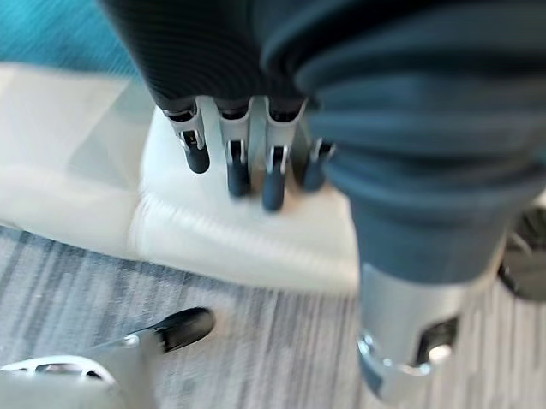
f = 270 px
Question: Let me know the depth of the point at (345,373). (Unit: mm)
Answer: 599 millimetres from the camera.

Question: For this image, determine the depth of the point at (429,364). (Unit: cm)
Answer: 7.2 centimetres.

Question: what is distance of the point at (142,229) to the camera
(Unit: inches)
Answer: 8.0 inches or so.

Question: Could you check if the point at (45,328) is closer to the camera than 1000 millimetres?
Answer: Yes

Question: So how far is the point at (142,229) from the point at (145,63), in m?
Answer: About 0.151 metres apart.

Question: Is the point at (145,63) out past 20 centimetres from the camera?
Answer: No

